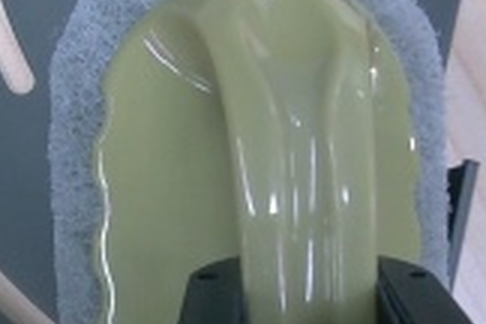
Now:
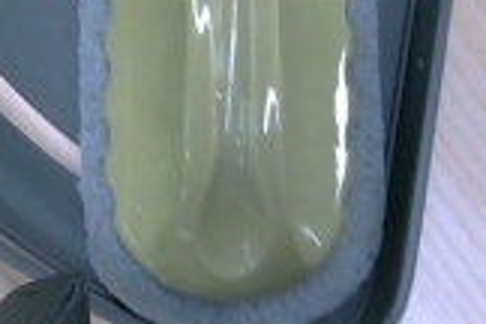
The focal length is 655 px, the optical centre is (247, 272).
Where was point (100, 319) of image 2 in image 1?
out of view
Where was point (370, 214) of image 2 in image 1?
out of view
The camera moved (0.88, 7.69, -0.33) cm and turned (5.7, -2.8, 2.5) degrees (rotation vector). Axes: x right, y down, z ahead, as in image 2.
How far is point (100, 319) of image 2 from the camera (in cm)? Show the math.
In image 1: out of view, so can't triangulate
Depth ≈ 19.3 cm
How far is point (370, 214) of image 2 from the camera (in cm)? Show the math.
In image 1: out of view, so can't triangulate
Depth ≈ 17.1 cm
